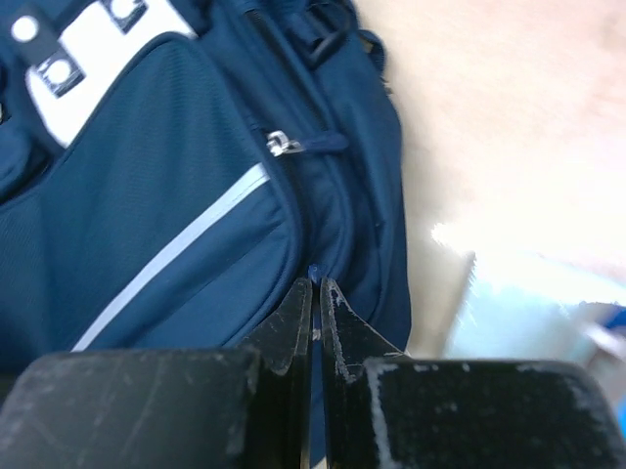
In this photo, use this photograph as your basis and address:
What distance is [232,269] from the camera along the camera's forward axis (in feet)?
0.599

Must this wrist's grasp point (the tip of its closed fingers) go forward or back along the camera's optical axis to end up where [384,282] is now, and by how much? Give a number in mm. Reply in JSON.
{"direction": "forward", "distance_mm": 45}

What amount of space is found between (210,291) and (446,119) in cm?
18.1

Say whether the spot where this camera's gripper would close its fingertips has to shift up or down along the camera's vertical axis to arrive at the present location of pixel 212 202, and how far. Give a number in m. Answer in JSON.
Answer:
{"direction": "up", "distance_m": 0.036}

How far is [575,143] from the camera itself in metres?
0.224

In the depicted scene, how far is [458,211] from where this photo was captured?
0.788ft

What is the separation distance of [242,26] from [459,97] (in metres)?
0.140

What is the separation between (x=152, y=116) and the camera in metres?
0.204

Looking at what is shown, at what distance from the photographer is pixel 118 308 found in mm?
200

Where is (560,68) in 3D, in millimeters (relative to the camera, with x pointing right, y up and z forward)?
(145, 104, 230)

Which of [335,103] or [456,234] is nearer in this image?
[335,103]

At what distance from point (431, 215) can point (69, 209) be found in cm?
21.8

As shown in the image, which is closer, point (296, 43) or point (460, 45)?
point (296, 43)

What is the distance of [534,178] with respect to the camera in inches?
9.00

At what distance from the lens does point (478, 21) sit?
0.815 ft

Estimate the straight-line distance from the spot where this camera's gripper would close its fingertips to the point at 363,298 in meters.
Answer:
0.048

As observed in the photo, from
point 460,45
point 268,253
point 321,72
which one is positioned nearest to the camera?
point 268,253

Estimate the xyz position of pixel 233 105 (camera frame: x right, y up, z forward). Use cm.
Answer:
(-4.2, 6.5, 18.3)

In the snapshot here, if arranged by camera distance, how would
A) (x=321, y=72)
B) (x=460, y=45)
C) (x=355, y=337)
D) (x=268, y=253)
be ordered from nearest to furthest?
(x=355, y=337) → (x=268, y=253) → (x=321, y=72) → (x=460, y=45)

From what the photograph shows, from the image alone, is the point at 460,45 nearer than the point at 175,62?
No

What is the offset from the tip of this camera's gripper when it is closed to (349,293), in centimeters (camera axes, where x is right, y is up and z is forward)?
(1.5, -0.8, 3.7)

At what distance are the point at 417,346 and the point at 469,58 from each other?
7.42 inches

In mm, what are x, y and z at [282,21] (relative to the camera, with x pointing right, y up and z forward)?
(-21, 122, 211)

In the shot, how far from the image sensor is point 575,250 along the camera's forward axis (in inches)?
8.58

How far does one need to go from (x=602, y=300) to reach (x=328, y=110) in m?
0.173

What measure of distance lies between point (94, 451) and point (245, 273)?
0.151 metres

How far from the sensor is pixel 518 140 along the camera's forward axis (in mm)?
233
